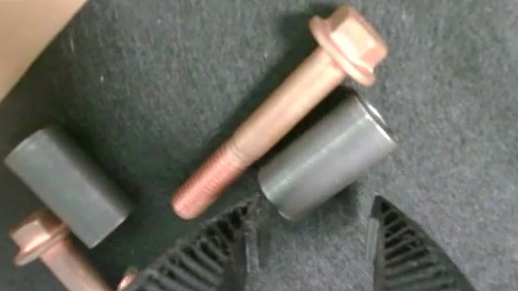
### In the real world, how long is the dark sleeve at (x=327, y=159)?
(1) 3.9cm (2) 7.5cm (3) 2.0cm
(1) 3.9cm

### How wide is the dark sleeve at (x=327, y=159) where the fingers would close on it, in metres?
0.019m

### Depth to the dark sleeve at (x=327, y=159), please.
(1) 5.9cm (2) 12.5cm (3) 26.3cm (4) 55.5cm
(2) 12.5cm

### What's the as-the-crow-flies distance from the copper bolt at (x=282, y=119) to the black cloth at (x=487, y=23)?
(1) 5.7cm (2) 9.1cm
(1) 5.7cm

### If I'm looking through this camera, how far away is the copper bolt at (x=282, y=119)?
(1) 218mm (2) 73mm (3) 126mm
(3) 126mm

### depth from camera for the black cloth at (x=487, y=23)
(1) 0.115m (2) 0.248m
(1) 0.115m

